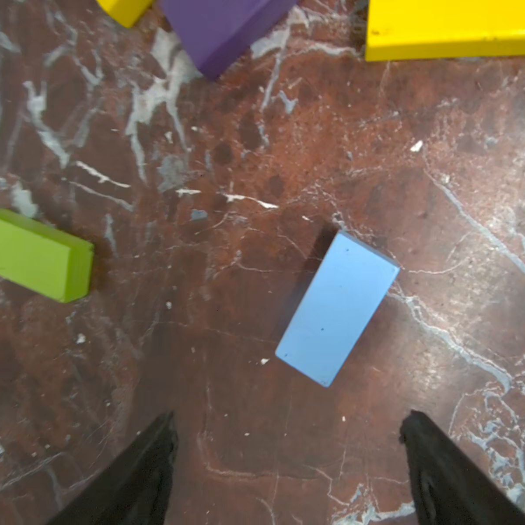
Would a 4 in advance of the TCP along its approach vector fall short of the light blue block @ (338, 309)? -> no
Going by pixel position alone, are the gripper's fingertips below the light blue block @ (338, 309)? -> yes
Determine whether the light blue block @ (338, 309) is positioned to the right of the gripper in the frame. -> yes
